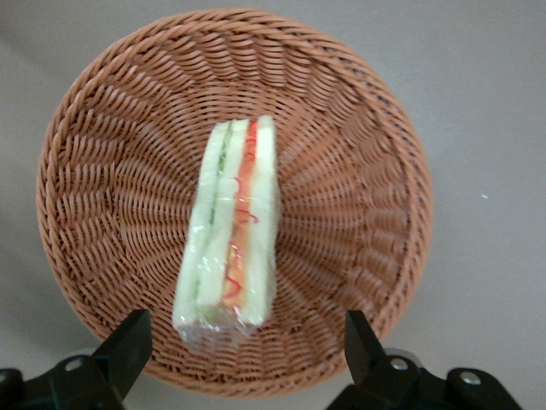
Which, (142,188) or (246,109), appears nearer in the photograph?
(246,109)

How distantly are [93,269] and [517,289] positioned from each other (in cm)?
37.2

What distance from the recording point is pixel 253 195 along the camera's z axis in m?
0.209

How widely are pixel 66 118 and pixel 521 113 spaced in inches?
13.65

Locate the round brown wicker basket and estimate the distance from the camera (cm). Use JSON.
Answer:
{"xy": [374, 128], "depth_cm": 23.0}

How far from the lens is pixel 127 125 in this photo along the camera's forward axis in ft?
0.881

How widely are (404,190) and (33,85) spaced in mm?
320

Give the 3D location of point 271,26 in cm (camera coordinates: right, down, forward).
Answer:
(-0.2, -11.8, 21.3)

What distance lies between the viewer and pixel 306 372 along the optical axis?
265 mm

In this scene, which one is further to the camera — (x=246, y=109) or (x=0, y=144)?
(x=0, y=144)

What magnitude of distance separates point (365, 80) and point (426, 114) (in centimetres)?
8.5

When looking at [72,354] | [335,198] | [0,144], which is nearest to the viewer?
[335,198]

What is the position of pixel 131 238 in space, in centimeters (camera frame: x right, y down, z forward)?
(-12.9, 2.6, 29.6)

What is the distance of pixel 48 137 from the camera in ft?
0.788

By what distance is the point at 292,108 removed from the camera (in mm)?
264

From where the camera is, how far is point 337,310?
0.931 ft

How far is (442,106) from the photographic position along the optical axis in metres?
0.266

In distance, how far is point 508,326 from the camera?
30.3cm

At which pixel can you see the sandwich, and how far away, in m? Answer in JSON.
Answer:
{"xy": [229, 231], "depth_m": 0.196}
